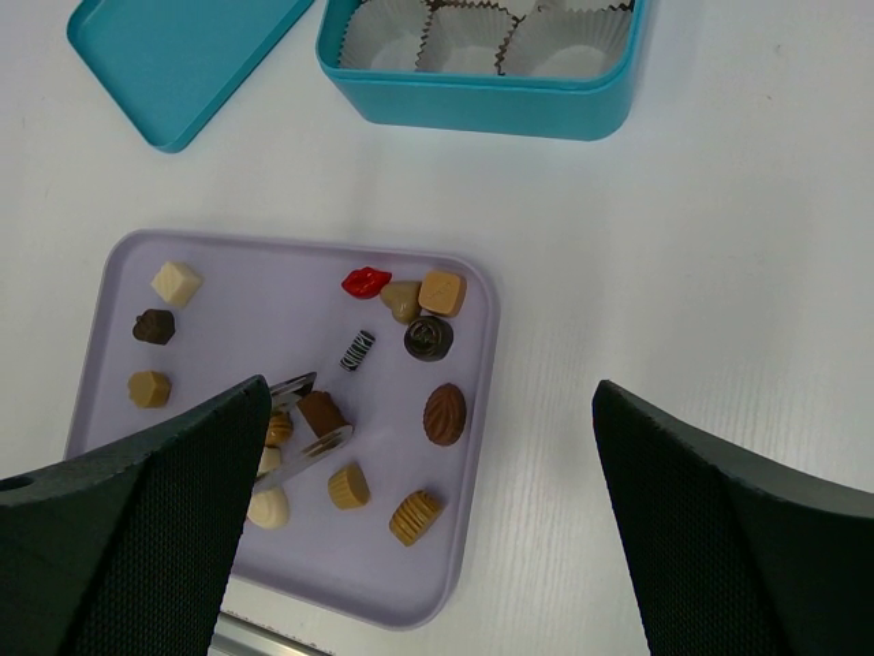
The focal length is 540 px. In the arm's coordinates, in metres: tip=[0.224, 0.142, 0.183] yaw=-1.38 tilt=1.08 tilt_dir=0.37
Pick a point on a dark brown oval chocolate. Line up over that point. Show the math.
Dark brown oval chocolate: at (444, 420)
Going straight down, the gripper lands at: (532, 408)
Gap right in the image ≈ -0.048 m
Gap up in the image ≈ -0.007 m
Image right, in the arm's axes = (cos(yaw), sin(yaw)) = (cos(-1.38), sin(-1.38)) = (0.190, -0.982)
Image up, in the arm's axes = (-sin(yaw), cos(yaw)) = (0.982, 0.190)
Move = gap right * image right + gap up * image up = -0.048 * (0.190, -0.982) + (-0.007) * (0.982, 0.190) = (-0.016, 0.046) m
Target = tip + move = (0.224, 0.142) + (-0.016, 0.046) = (0.208, 0.188) m
Distance to move = sqrt((-0.016)^2 + 0.046^2) = 0.049 m
Lined up already (within 0.02 m)? 0.049 >= 0.02, so no
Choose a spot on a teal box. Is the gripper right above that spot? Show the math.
Teal box: at (587, 110)
Going straight down, the gripper lands at: (532, 408)
Gap right in the image ≈ 0.041 m
Gap up in the image ≈ 0.161 m
Image right, in the arm's axes = (cos(yaw), sin(yaw)) = (cos(-1.38), sin(-1.38)) = (0.190, -0.982)
Image up, in the arm's axes = (-sin(yaw), cos(yaw)) = (0.982, 0.190)
Move = gap right * image right + gap up * image up = 0.041 * (0.190, -0.982) + 0.161 * (0.982, 0.190) = (0.166, -0.010) m
Target = tip + move = (0.224, 0.142) + (0.166, -0.010) = (0.390, 0.132) m
Distance to move = sqrt(0.166^2 + (-0.010)^2) = 0.166 m
Lined up (within 0.02 m)? 0.166 >= 0.02, so no
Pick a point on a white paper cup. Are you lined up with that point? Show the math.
White paper cup: at (387, 28)
Going straight down, the gripper lands at: (532, 408)
Gap right in the image ≈ -0.087 m
Gap up in the image ≈ 0.256 m
Image right, in the arm's axes = (cos(yaw), sin(yaw)) = (cos(-1.38), sin(-1.38)) = (0.190, -0.982)
Image up, in the arm's axes = (-sin(yaw), cos(yaw)) = (0.982, 0.190)
Move = gap right * image right + gap up * image up = -0.087 * (0.190, -0.982) + 0.256 * (0.982, 0.190) = (0.235, 0.134) m
Target = tip + move = (0.224, 0.142) + (0.235, 0.134) = (0.459, 0.276) m
Distance to move = sqrt(0.235^2 + 0.134^2) = 0.271 m
Lined up (within 0.02 m)? 0.271 >= 0.02, so no
